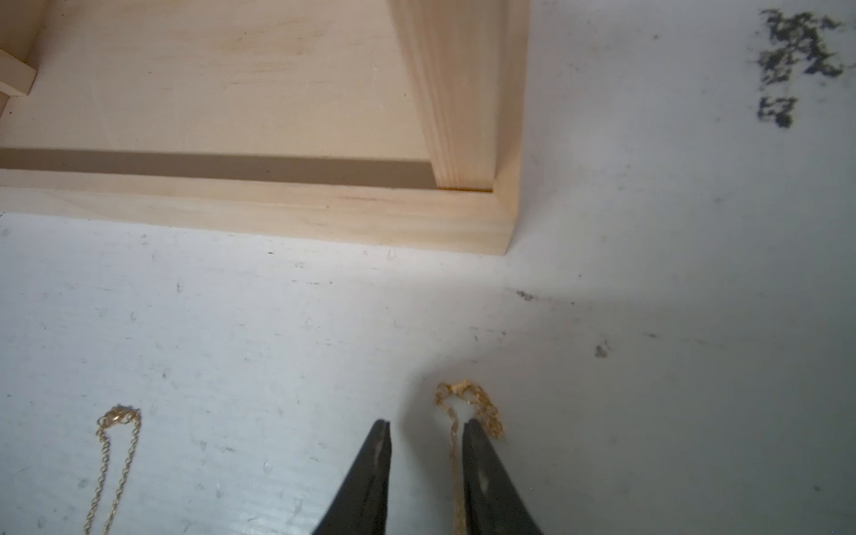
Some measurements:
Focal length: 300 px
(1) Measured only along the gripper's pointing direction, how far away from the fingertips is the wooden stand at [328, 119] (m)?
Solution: 0.086 m
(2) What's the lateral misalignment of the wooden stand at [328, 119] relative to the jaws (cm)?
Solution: 4.5 cm to the left
